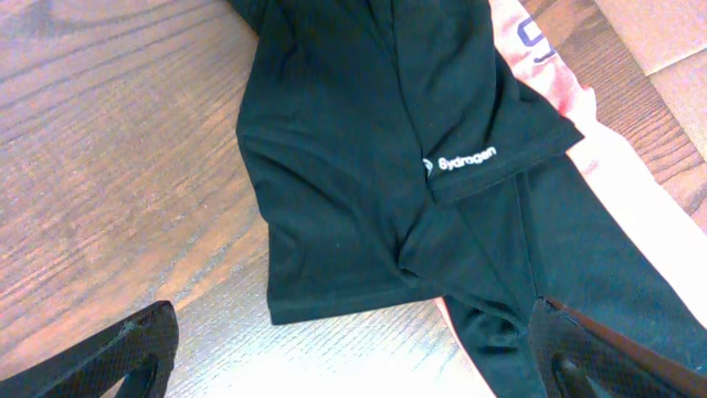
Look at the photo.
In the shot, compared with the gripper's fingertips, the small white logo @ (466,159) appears higher.
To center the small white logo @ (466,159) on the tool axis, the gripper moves 3.8 inches to the right and 1.0 inches down.
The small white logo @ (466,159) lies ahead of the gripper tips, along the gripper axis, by 8.6 inches.
